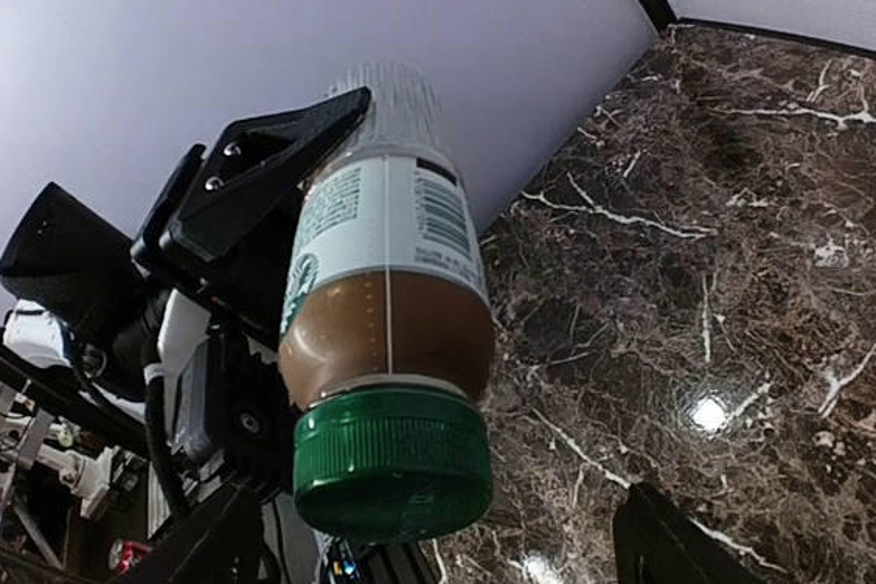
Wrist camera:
Would a line sliding down from the top of the photo reach the green cap at (393,460) before the bottle at (385,348)?
Options: yes | no
no
If you rotated this photo by 180 degrees, would the bottle at (385,348) be the lower of the two, compared with the green cap at (393,460)?
Options: yes | no
yes
